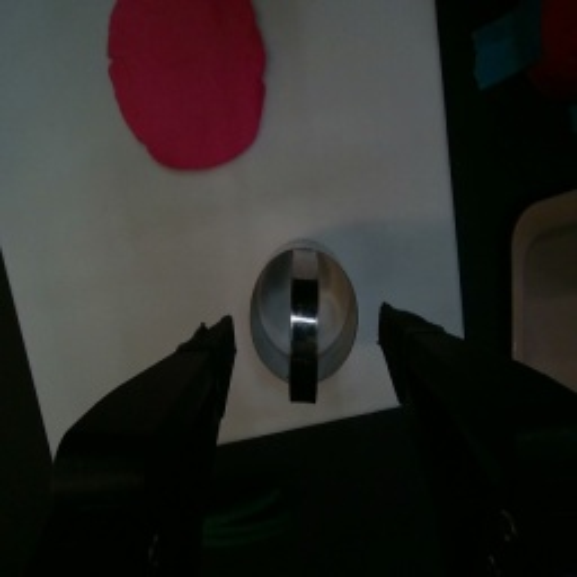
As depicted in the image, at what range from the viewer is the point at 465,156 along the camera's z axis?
0.20 m

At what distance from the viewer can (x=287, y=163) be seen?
0.660 feet

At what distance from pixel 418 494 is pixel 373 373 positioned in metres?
0.07

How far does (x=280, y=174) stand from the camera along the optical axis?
0.20 metres

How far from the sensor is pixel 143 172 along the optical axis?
8.08 inches

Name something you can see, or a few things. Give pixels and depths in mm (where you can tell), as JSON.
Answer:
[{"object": "cutter", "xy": [305, 323]}, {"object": "dough", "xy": [194, 82], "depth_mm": 194}]

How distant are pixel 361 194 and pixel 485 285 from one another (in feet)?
0.28

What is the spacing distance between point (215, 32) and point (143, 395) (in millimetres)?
162

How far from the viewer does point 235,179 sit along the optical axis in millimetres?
203

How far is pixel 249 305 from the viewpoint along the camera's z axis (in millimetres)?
213

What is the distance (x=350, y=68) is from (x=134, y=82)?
4.77 inches

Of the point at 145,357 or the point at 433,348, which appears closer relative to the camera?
the point at 433,348

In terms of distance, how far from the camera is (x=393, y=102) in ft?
0.64

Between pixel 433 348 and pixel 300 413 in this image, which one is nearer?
pixel 433 348

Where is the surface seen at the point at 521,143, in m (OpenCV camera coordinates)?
(0.130, -0.061, 0.195)

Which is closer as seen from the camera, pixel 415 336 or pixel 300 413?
pixel 415 336

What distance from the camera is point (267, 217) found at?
206 mm

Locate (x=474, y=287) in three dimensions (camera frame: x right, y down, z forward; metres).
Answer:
(0.110, -0.001, 0.207)
